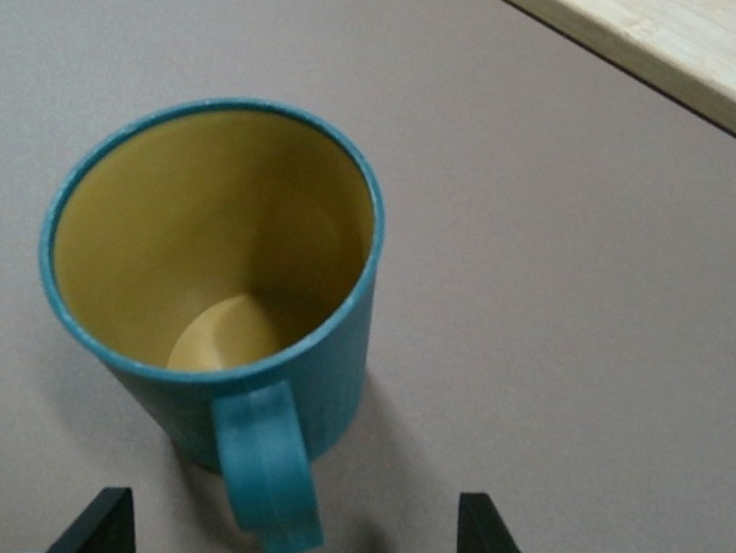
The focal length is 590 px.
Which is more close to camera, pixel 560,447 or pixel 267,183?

pixel 267,183

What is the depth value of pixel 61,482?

7.7 inches

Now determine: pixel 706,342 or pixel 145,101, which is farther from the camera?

pixel 145,101

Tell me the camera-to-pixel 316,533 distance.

6.1 inches

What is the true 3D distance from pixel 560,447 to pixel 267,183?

5.4 inches

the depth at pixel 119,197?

6.3 inches

